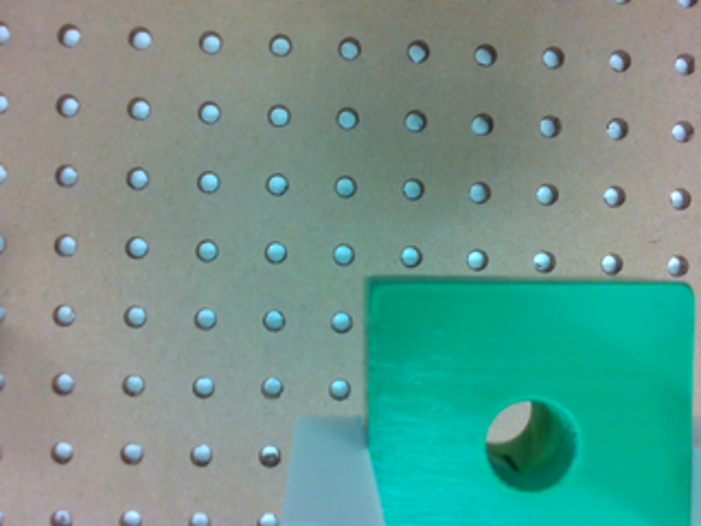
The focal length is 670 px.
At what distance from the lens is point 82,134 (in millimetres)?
245

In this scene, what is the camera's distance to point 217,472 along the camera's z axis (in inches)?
9.88

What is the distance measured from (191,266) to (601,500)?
0.557ft

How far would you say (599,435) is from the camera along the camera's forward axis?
120 mm

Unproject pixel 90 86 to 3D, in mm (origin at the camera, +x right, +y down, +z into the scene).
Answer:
(-94, -63, 245)

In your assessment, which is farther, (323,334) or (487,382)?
(323,334)

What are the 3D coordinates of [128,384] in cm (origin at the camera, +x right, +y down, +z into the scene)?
(-8.3, 4.5, 25.0)

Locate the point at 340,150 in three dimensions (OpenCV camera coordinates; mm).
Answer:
(-4, -41, 249)

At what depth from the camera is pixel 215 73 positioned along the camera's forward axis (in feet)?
0.809

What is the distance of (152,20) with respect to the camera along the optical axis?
0.805ft

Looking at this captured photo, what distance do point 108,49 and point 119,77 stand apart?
11 millimetres

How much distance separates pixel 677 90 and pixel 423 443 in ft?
0.653

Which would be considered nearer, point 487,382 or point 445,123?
point 487,382

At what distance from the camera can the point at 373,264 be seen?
251mm

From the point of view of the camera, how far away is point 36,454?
248 millimetres

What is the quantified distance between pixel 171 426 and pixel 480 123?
0.529ft

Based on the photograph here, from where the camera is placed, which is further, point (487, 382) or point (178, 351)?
point (178, 351)

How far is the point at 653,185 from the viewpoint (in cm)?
25.5

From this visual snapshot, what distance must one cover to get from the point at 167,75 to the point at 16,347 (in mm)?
113

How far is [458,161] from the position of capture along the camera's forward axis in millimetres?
251

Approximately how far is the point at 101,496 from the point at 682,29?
27.7 centimetres
